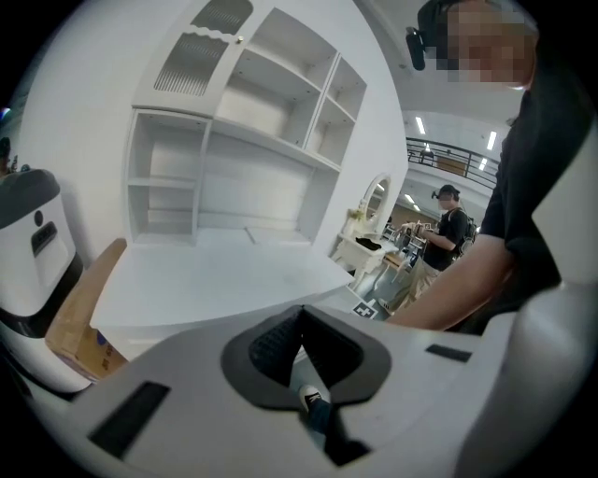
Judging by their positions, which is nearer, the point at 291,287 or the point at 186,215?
the point at 291,287

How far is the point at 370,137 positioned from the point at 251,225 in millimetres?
1313

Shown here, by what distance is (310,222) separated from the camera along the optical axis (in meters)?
0.965

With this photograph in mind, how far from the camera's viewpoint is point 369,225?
174.1cm

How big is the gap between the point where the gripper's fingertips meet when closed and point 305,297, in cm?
41.9

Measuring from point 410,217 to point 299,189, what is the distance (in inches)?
246.30

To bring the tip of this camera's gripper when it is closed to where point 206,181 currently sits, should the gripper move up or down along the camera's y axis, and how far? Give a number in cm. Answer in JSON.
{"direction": "up", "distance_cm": 34.4}

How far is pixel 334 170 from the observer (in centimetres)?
77.9

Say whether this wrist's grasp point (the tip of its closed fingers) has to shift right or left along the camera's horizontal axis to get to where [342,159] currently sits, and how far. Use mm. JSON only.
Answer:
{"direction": "right", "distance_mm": 242}

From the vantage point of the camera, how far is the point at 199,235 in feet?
2.004

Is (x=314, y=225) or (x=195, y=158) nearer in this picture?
(x=195, y=158)

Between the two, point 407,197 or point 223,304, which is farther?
point 407,197

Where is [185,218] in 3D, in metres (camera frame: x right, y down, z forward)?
(-0.601, -0.102, 0.624)

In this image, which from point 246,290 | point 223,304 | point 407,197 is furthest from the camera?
point 407,197

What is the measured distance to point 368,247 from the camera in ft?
4.306

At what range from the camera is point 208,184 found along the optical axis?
24.94 inches

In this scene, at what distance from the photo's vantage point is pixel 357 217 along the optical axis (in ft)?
4.535

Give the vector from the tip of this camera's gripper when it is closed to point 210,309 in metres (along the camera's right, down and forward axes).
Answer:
(-0.246, 0.139, 0.210)

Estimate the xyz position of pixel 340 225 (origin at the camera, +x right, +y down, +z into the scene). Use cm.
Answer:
(43.4, -13.4, 144.7)

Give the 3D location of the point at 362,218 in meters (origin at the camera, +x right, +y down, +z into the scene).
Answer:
(0.683, -0.210, 1.455)

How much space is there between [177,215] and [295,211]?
29.36 inches

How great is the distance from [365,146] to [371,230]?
1.068 meters

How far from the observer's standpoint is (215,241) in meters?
0.620

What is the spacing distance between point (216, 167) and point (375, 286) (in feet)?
7.945

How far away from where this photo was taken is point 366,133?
102.9 centimetres

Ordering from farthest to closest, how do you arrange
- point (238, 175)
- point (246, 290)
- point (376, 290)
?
point (376, 290), point (238, 175), point (246, 290)

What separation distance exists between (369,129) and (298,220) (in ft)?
3.537
